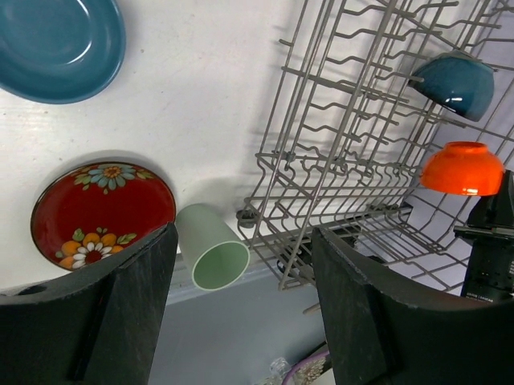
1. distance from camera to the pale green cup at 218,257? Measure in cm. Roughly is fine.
44
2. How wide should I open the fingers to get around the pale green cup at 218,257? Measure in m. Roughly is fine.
0.07
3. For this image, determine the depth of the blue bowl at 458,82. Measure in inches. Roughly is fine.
17
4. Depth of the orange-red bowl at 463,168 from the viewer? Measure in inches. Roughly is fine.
17
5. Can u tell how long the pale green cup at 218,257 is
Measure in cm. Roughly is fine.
12
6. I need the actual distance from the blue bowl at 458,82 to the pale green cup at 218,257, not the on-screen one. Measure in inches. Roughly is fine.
16
